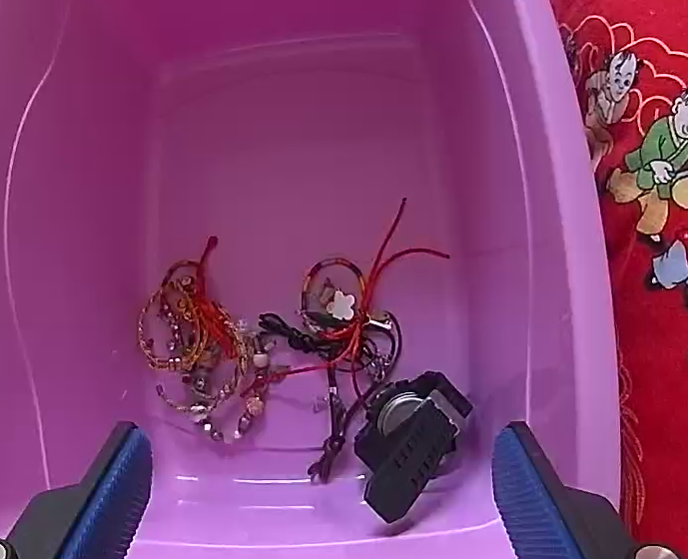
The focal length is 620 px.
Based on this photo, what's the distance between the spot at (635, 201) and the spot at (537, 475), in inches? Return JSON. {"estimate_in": 6.0}
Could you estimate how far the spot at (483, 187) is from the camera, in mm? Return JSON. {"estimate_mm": 305}
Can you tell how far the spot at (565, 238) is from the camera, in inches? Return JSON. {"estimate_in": 7.4}
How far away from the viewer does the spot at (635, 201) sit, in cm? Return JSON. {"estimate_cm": 21.4}
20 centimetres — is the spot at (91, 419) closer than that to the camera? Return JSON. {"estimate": false}
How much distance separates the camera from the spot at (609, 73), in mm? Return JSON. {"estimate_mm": 230}
